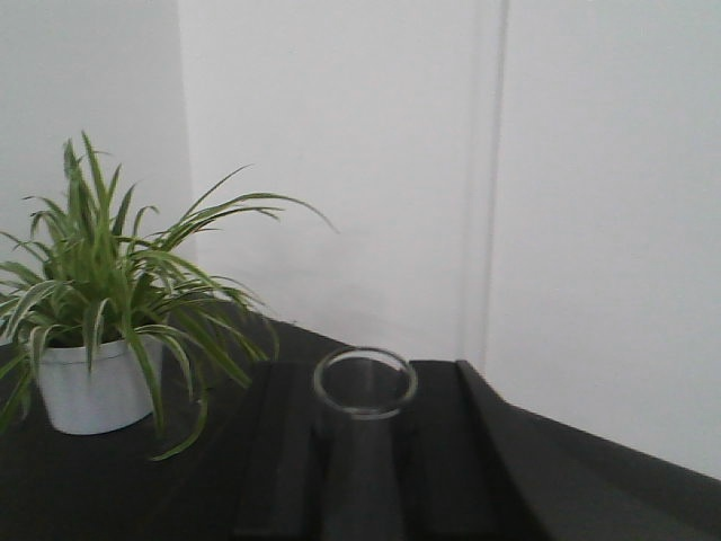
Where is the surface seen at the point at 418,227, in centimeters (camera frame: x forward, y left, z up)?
(85.4, -8.9, 4.3)

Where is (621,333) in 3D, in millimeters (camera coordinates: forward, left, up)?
(681, -316, -94)

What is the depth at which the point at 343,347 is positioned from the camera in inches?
40.36

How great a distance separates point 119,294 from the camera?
2.284 ft

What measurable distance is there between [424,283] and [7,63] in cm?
80.3

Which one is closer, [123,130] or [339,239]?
[339,239]

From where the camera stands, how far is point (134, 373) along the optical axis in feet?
2.441

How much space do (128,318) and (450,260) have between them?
0.443 meters

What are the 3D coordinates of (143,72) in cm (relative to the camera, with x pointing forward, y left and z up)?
(114.5, 44.3, 37.4)

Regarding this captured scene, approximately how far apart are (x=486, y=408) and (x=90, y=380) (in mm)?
719

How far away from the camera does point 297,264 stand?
1062mm

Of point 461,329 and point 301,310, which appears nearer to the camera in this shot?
point 461,329

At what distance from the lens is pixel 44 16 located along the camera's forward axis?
991 mm

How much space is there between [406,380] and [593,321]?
0.666m

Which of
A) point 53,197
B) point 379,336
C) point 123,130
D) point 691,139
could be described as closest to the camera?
point 691,139

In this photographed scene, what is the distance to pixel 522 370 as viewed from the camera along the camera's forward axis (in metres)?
0.779

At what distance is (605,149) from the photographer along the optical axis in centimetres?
65.5

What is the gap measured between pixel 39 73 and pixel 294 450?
1.131 meters

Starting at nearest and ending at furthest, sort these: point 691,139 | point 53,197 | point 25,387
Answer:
point 691,139 < point 25,387 < point 53,197

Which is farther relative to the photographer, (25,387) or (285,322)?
(285,322)

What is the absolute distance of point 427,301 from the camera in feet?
2.848

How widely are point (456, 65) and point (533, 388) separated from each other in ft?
1.496

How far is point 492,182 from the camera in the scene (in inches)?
29.79
